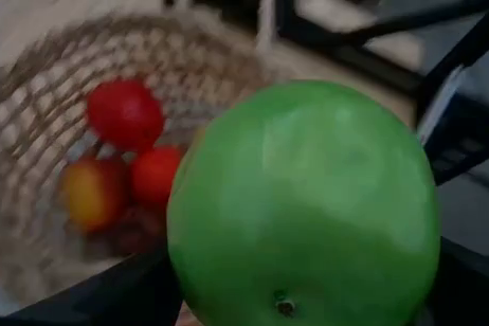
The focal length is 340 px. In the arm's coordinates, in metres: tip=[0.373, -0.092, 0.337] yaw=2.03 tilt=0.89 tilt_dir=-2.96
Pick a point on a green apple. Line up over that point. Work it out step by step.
Green apple: at (303, 223)
Spot straight below the gripper: (307, 252)
Offset right in the image ≈ -0.017 m
Offset up in the image ≈ -0.006 m, after correcting for the viewing angle (in raw pixels, the point is above the landing spot)
Image right, in the arm's axes = (cos(yaw), sin(yaw)) = (cos(2.03), sin(2.03)) = (-0.443, 0.896)
Image up, in the arm's axes = (-sin(yaw), cos(yaw)) = (-0.896, -0.443)
Move = offset right · image right + offset up · image up = -0.017 · (-0.443, 0.896) + (-0.006) · (-0.896, -0.443) = (0.013, -0.013) m
Goal = tip + move = (0.373, -0.092) + (0.013, -0.013) = (0.386, -0.105) m
Length of the move = √(0.013² + (-0.013)²) = 0.018 m
Lined up before the move (within 0.02 m)? 0.018 < 0.02, so yes
